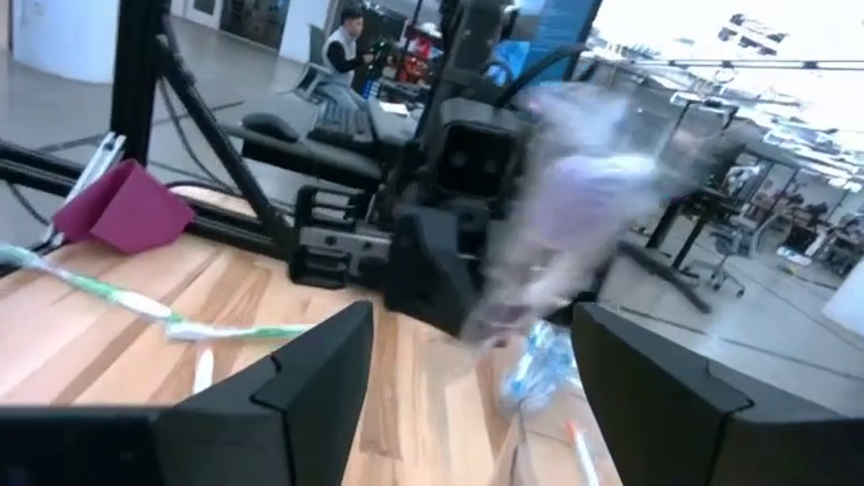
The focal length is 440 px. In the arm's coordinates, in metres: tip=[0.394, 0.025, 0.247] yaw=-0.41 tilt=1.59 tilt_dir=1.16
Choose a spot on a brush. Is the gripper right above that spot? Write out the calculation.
Brush: pixel (574, 222)
Going straight down, the gripper lands: below the image
Gap right in the image ~ 0.016 m
Gap up in the image ~ 0.007 m
Image right, in the arm's axes = (cos(yaw), sin(yaw)) = (cos(-0.41), sin(-0.41)) = (0.917, -0.399)
Image up, in the arm's axes = (-sin(yaw), cos(yaw)) = (0.399, 0.917)
Move = gap right * image right + gap up * image up = 0.016 * (0.917, -0.399) + 0.007 * (0.399, 0.917) = (0.017, 0.000) m
Target = tip + move = (0.394, 0.025) + (0.017, 0.000) = (0.411, 0.025) m
Length of the move = sqrt(0.017**2 + 0.000**2) = 0.017 m
Lined up (within 0.02 m)? 0.017 < 0.02, so yes
